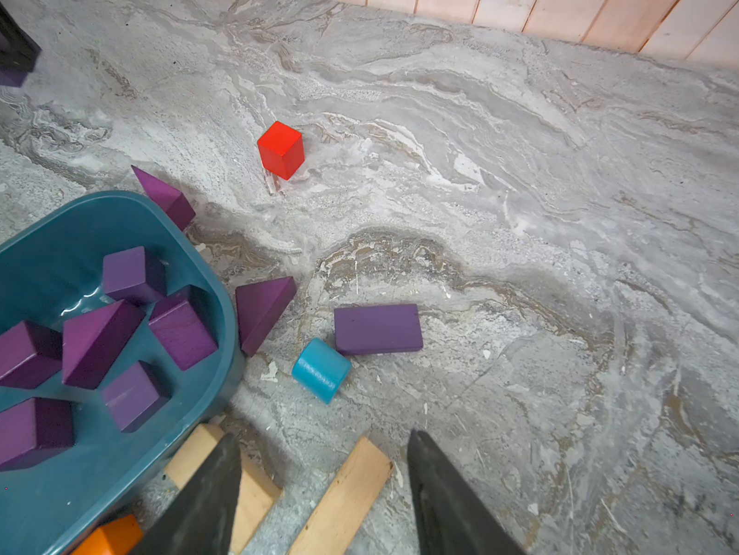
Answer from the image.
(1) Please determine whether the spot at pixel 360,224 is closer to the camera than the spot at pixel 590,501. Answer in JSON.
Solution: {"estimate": false}
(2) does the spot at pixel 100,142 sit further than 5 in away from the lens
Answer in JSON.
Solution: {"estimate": true}
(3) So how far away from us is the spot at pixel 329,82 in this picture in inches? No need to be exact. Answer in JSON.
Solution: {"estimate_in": 14}
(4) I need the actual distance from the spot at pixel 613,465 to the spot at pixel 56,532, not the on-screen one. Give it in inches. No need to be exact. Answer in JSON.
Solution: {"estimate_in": 14}
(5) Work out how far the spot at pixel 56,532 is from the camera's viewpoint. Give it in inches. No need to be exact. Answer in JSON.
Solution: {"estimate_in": 7}
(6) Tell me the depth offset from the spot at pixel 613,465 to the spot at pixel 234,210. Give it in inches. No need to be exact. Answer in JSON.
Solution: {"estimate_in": 2}
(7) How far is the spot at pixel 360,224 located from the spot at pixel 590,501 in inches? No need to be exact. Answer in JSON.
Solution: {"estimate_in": 9}
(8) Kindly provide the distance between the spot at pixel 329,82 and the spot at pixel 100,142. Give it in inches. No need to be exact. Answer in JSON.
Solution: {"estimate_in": 10}
